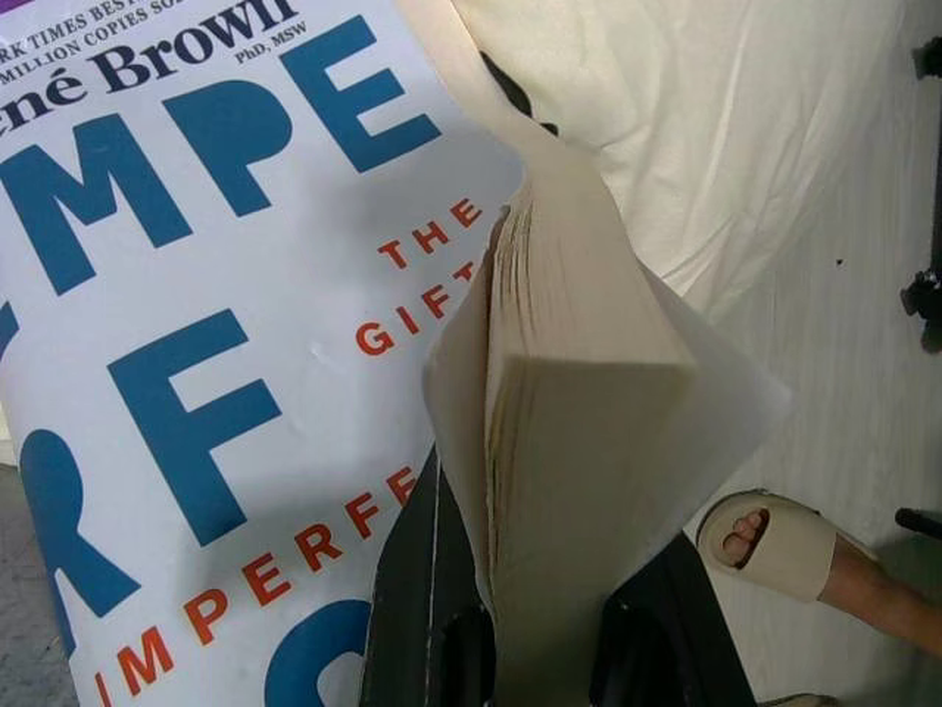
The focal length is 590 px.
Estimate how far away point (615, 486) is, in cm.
6.1
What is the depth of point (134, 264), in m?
0.124
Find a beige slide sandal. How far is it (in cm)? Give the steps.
Position in the image: (792, 553)
Opposite edges: (772, 588), (801, 505)
Span in the image = √((801 - 772)² + (588 - 505)²) = 88 px
Actual span ≈ 10.4 cm
Depth = focal length · actual span / span in the image = 590 · 10.4 / 88 = 69.7 cm
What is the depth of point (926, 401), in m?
0.836
